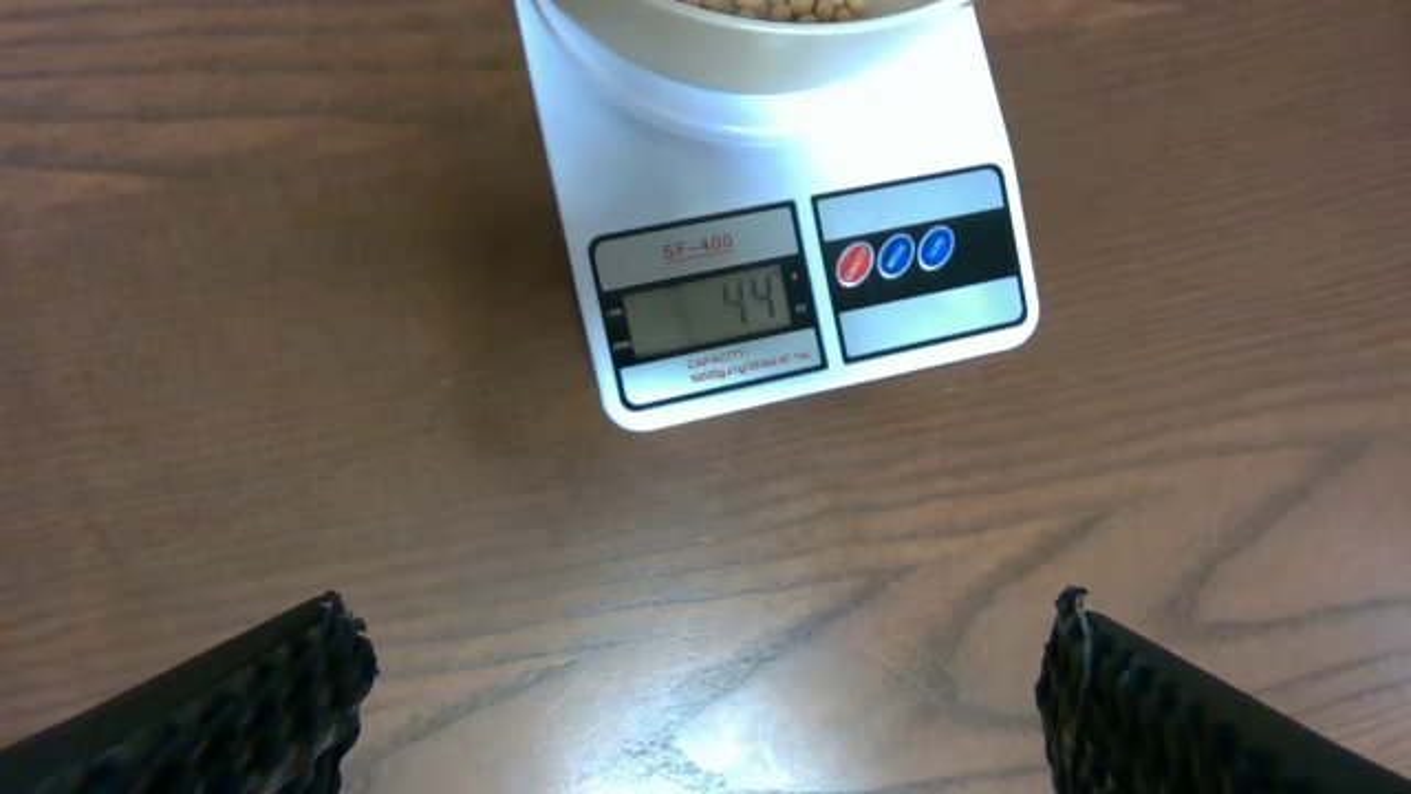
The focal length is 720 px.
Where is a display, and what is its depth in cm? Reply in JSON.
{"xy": [697, 312], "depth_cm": 22.5}
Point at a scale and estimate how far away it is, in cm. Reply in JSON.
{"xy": [796, 234], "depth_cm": 23.0}
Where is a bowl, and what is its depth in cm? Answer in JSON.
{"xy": [728, 54], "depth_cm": 16.4}
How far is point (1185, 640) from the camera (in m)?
0.254
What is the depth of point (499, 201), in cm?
24.0
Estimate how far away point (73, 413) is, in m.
0.219
